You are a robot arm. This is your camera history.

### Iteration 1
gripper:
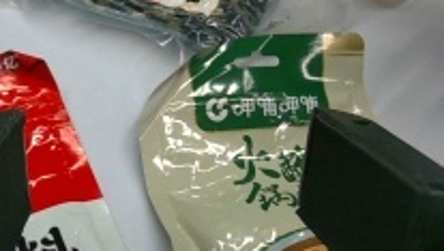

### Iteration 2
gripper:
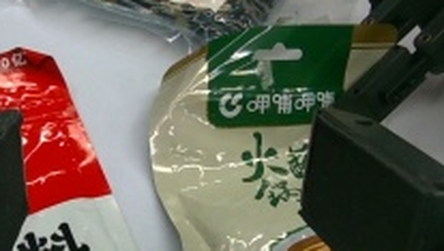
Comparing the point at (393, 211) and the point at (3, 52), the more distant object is the point at (3, 52).
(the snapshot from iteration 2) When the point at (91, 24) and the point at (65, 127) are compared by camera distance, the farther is the point at (91, 24).
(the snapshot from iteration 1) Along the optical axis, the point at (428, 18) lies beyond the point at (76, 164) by 17.8 centimeters.
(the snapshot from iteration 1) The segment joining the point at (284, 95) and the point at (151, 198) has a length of 9.0 centimeters.
